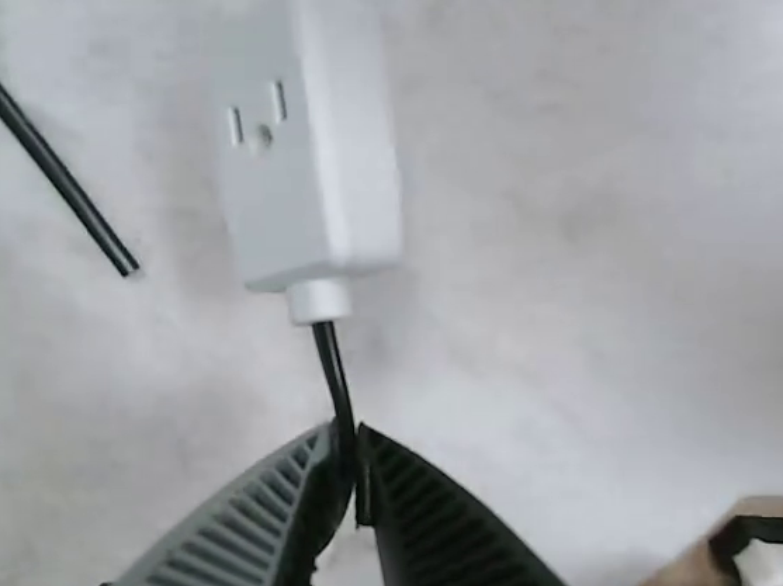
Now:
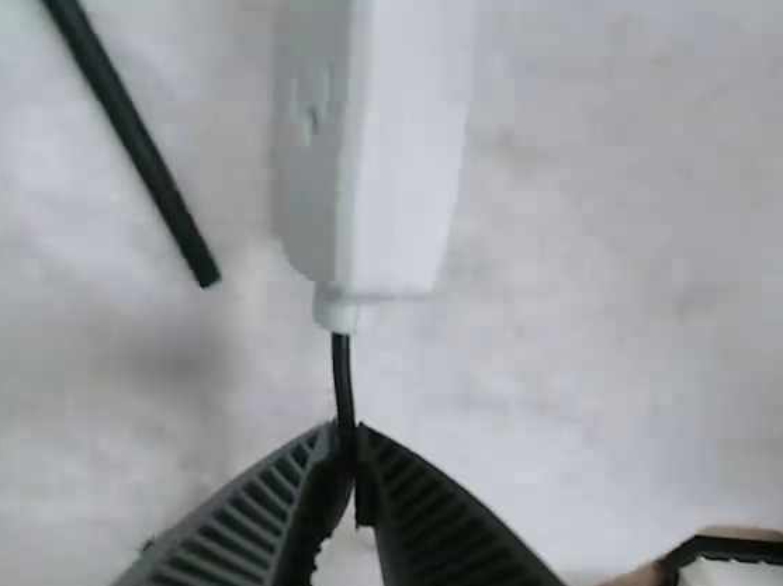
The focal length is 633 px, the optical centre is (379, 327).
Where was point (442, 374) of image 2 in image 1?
[355, 334]
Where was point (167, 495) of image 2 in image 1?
[161, 485]
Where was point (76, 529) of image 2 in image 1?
[99, 525]
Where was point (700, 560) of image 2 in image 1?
[756, 543]
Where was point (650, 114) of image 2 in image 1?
[434, 52]
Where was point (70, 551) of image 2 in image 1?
[101, 550]
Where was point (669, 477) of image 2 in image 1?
[661, 431]
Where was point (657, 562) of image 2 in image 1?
[710, 554]
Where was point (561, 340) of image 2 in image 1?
[456, 282]
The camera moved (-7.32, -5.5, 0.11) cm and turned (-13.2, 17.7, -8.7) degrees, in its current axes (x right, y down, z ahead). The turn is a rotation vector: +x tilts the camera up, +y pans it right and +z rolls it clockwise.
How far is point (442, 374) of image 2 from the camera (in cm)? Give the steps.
Match in image 1: (355, 334)
Lens distortion: small
Without the rotation = (355, 334) rotated by (13.2, -17.7, 8.7) degrees = (158, 161)
Shift in x = 158 - 442 = -284 px
Pixels from centre = 158 - 379 = -221 px
Depth = (focal length * move right - pixels from centre * move ahead) / shift = (633 * (-7.32) - (-221) * 0.11) / (-284) = (-4633.56 - (-24.31)) / (-284) = -4609.25 / (-284) = 16.2 cm
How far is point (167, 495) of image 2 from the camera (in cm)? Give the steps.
Match in image 1: (161, 485)
Lens distortion: small
Without the rotation = (161, 485) rotated by (13.2, -17.7, 8.7) degrees = (-97, 294)
Shift in x = -97 - 167 = -264 px
Pixels from centre = -97 - 379 = -476 px
Depth = (focal length * move right - pixels from centre * move ahead) / shift = (633 * (-7.32) - (-476) * 0.11) / (-264) = (-4633.56 - (-52.36)) / (-264) = -4581.2 / (-264) = 17.4 cm
